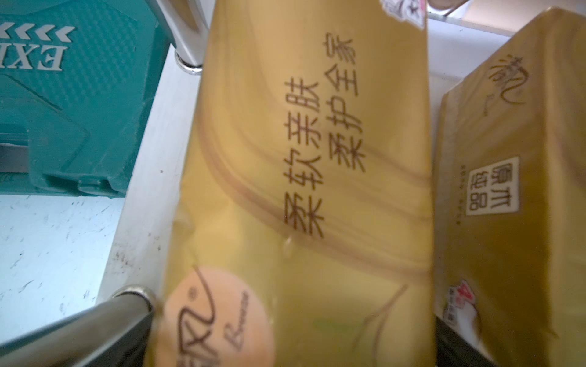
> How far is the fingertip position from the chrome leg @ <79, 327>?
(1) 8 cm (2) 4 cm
1
